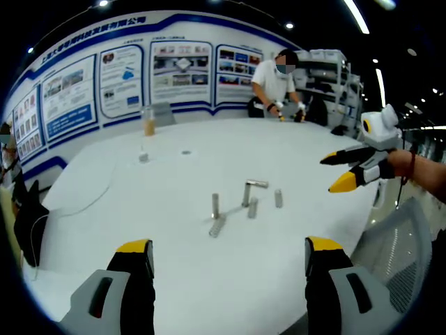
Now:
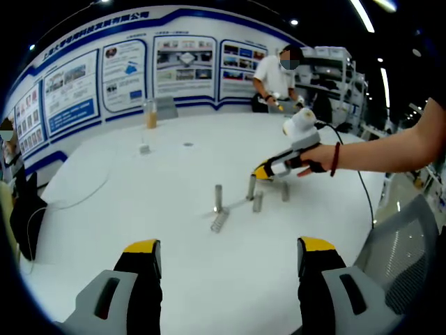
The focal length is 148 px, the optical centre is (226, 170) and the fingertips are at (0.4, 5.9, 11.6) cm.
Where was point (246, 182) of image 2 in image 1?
[241, 190]
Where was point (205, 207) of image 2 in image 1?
[203, 214]
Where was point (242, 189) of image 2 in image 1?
[238, 196]
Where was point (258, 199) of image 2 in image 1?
[253, 205]
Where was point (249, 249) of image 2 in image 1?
[245, 252]
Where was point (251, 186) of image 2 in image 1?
[246, 194]
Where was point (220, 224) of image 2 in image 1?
[218, 229]
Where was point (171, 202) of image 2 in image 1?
[170, 210]
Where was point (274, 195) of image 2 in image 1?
[268, 201]
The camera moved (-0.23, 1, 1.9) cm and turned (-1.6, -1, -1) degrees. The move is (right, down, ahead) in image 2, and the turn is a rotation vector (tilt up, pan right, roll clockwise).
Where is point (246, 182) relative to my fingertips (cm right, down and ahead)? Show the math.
In image 1: (241, 190)
Lens distortion: small
Corrected for the turn = (241, 190) rotated by (1.6, 1, 1) degrees = (243, 186)
Parallax in y = 186 - 182 = 4 px, too small to triangulate
Estimated depth ≈ 35.6 cm
Right of the camera = (x - centre x) * depth / focal length = (246 - 226) * 35.6 / 148 = 4.8 cm
Down from the camera = (y - centre y) * depth / focal length = (182 - 170) * 35.6 / 148 = 2.9 cm
Offset = (right, down, depth) - fingertips = (4.8, 2.9, 35.6) - (0.4, 5.9, 11.6) = (4.4, -3.0, 24.0) cm
If I closed now, would that point be between the fingertips? no
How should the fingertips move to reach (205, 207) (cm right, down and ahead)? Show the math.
In image 1: (203, 214)
Lens distortion: small
Corrected for the turn = (203, 214) rotated by (1.6, 1, 1) degrees = (205, 209)
Parallax in y = 209 - 207 = 2 px, too small to triangulate
Estimated depth ≈ 28.0 cm
Right of the camera ≈ -4.1 cm
Down from the camera ≈ 7.1 cm
Offset = (right, down, depth) - fingertips = (-4.1, 7.1, 28.0) - (0.4, 5.9, 11.6) = (-4.5, 1.2, 16.4) cm
If I closed now, would that point be between the fingertips? no
